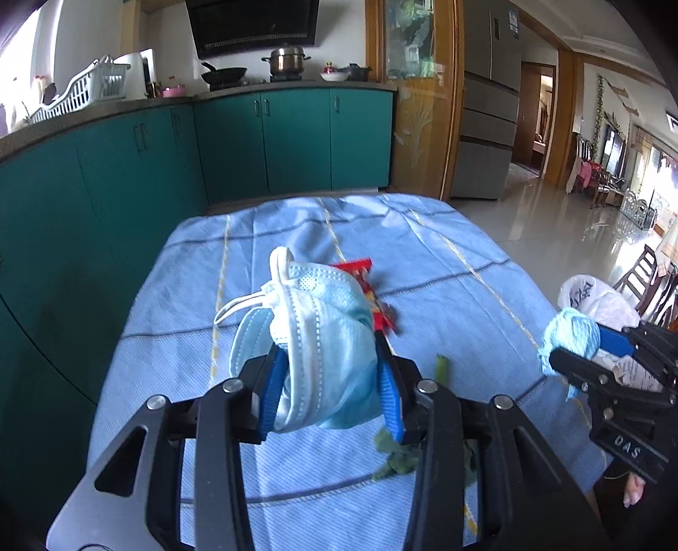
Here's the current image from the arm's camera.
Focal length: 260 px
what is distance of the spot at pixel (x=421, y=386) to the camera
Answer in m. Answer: The z-distance from the camera to the spot at pixel (x=421, y=386) is 0.075 m.
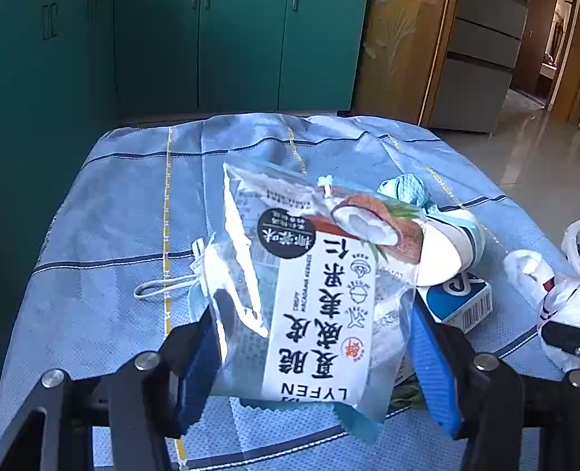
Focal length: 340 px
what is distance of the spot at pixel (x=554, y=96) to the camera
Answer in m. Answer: The z-distance from the camera to the spot at pixel (x=554, y=96) is 3.008 m.
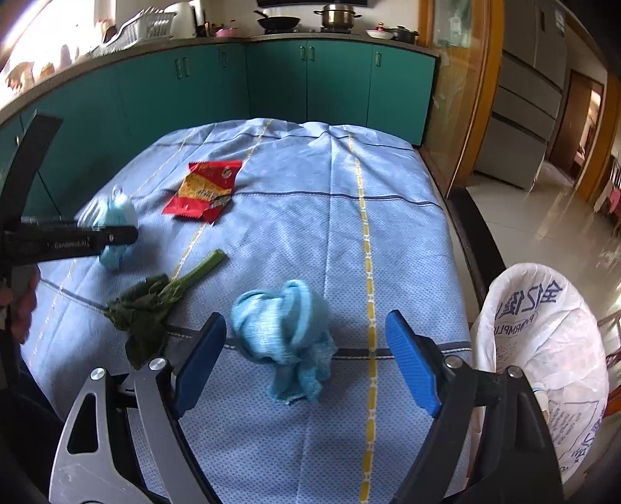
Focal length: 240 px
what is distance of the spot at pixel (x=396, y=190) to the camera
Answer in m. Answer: The z-distance from the camera to the spot at pixel (x=396, y=190) is 0.253 m.
